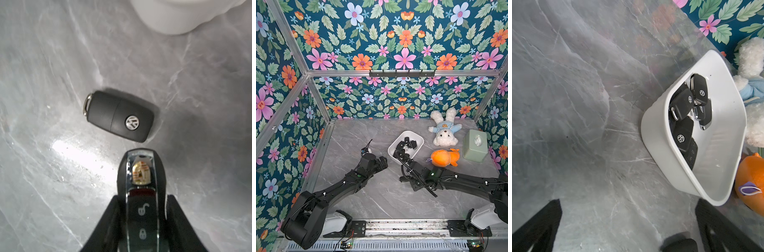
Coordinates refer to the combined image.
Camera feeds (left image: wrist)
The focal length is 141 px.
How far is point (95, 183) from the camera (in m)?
0.151
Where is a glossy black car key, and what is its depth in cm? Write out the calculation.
Location: (141, 173)
Opposite edges: (118, 201), (165, 199)
Apparent span = √((165 - 118)² + (201 - 199)²) = 47 px
Actual span ≈ 2.6 cm
Depth = focal length × actual span / apparent span = 141 × 2.6 / 47 = 7.8 cm
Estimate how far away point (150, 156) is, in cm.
8.5
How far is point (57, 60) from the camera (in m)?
0.146
